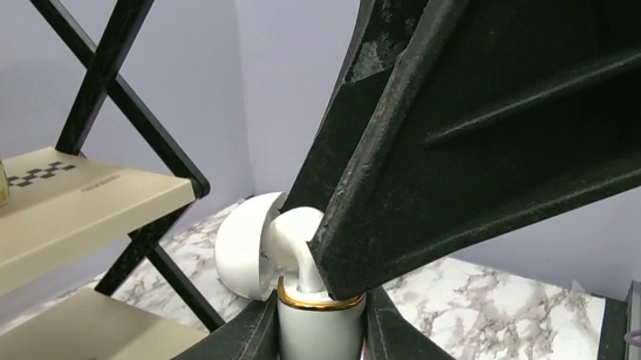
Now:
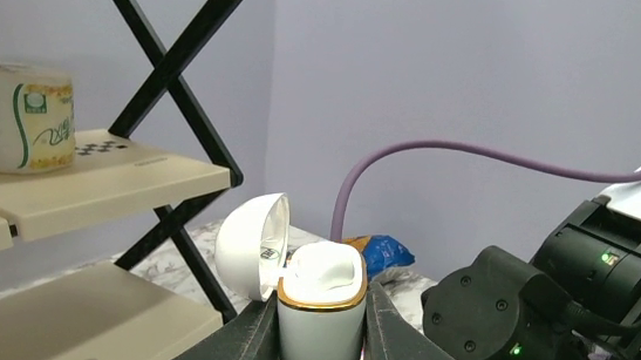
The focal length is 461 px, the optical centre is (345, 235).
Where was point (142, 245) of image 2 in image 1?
[119, 268]
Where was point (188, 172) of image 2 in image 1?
[146, 190]
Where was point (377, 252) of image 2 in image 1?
hidden
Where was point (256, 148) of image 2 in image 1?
[235, 132]
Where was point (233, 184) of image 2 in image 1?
[199, 195]
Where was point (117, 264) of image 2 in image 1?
[98, 289]
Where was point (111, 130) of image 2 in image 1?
[58, 147]
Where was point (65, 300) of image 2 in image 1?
[42, 343]
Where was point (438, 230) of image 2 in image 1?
hidden
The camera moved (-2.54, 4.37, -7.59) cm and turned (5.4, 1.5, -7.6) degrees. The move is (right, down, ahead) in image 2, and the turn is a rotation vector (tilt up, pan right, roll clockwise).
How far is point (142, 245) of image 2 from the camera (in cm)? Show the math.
Same point in image 1: (119, 268)
Lens distortion: small
With the camera's turn undone = (119, 268) rotated by (-5.4, -1.5, 7.6) degrees = (97, 281)
Shift in x = 97 - 142 = -45 px
Pixels from centre = 97 - 345 = -248 px
Depth = (focal length · move right - pixels from centre · move ahead) / shift = (461 · (-2.54) - (-248) · (-7.59)) / (-45) = (-1170.94 - 1882.32) / (-45) = -3053.26 / (-45) = 67.9 cm
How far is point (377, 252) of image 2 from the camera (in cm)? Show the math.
Same point in image 1: hidden, so can't triangulate
Estimated depth ≈ 76.9 cm
